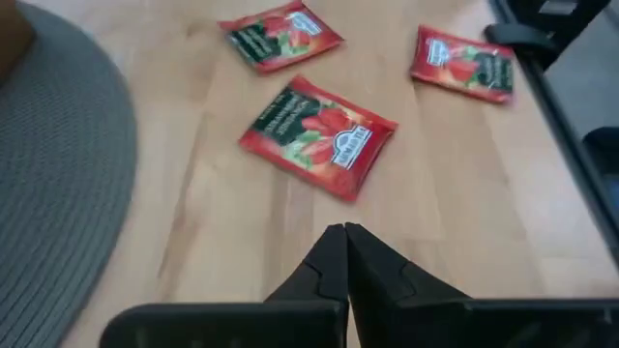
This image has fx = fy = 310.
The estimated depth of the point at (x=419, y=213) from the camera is 6.8 in.
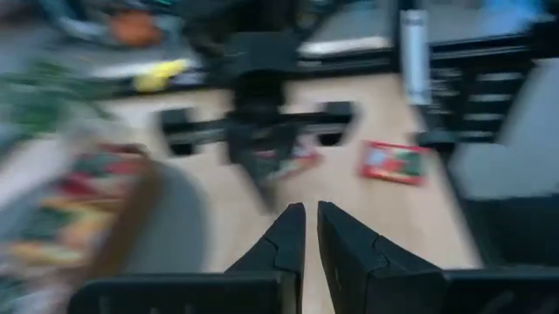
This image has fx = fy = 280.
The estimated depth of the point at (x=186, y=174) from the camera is 15.7 in.
